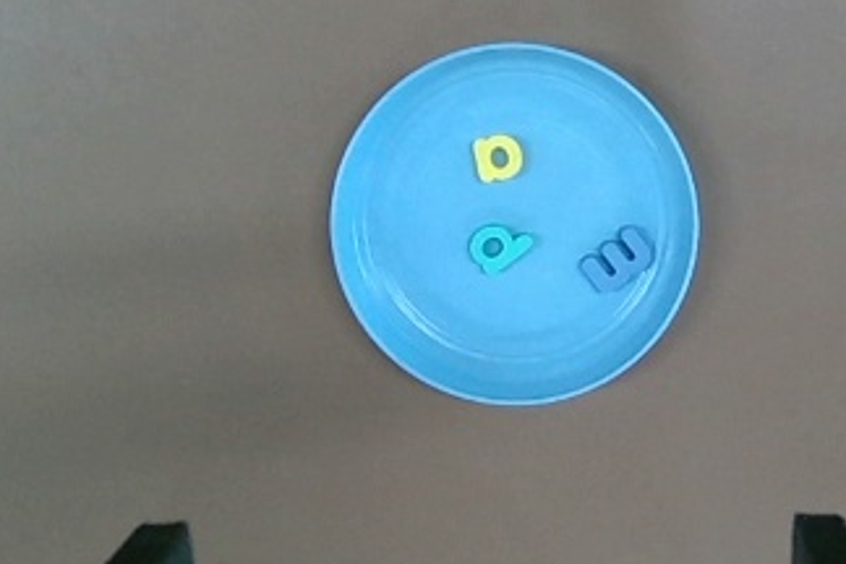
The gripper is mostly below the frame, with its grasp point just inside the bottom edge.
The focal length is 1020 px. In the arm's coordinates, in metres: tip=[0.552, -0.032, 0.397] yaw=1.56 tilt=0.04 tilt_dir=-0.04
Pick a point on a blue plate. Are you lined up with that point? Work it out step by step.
Blue plate: at (515, 202)
Going straight down, the gripper lands at: (544, 173)
Offset right in the image ≈ -0.017 m
Offset up in the image ≈ -0.016 m
Image right, in the arm's axes = (cos(yaw), sin(yaw)) = (cos(1.56), sin(1.56)) = (0.011, 1.000)
Image up, in the arm's axes = (-sin(yaw), cos(yaw)) = (-1.000, 0.011)
Move = offset right × image right + offset up × image up = -0.017 × (0.011, 1.000) + (-0.016) × (-1.000, 0.011) = (0.016, -0.017) m
Target = tip + move = (0.552, -0.032) + (0.016, -0.017) = (0.568, -0.049) m
Distance to move = √(0.016² + (-0.017)²) = 0.023 m
Lined up (within 0.02 m)? 0.023 ≥ 0.02, so no
